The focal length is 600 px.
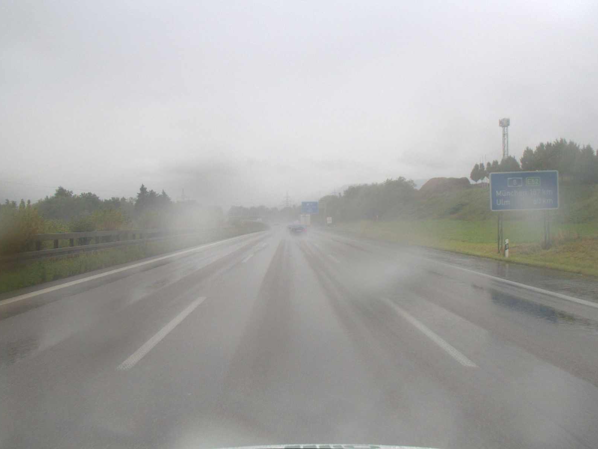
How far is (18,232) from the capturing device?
14.3m

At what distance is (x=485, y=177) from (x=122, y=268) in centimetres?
1978

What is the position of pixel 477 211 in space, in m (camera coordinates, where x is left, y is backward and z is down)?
(-9.38, -31.76, -0.64)

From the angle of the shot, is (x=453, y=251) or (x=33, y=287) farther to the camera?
(x=453, y=251)

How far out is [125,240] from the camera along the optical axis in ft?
82.3

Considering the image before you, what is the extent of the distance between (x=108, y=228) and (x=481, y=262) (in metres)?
18.8

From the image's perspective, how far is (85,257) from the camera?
18.9 m

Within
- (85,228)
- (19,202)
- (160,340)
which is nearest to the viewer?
(160,340)

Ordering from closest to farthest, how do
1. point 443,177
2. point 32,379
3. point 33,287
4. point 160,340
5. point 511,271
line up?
point 32,379
point 160,340
point 33,287
point 511,271
point 443,177

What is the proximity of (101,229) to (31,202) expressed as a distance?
7.27m

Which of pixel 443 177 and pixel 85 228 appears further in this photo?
pixel 443 177

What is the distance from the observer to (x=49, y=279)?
15.6 meters

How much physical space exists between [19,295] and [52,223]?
9847mm

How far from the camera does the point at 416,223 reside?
32469mm

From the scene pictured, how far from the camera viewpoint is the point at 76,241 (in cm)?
2143

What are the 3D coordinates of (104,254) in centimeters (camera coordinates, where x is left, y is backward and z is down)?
(674, -2091, 101)

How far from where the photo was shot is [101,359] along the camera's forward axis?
6.79 meters

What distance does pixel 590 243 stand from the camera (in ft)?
93.7

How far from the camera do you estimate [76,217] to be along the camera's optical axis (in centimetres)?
2103

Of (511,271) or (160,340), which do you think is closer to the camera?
(160,340)

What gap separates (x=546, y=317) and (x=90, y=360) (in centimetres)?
2757

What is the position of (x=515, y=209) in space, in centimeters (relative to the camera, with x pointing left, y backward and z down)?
(-1130, -3135, -75)

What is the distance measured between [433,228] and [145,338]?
26091mm
